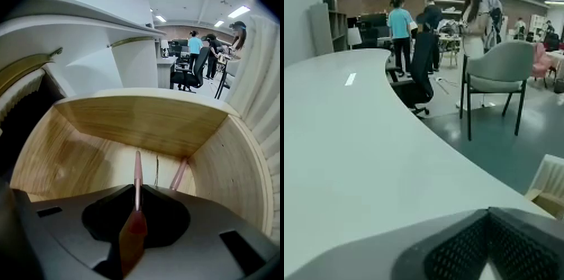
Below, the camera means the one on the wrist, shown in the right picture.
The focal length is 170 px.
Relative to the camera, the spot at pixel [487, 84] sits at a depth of 106 cm.
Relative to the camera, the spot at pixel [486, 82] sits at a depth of 105 cm.
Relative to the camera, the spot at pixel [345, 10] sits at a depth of 453 cm.
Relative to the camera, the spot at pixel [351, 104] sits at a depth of 28 cm.
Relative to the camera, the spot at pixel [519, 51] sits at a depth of 79 cm.
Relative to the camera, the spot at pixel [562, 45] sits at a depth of 338 cm.
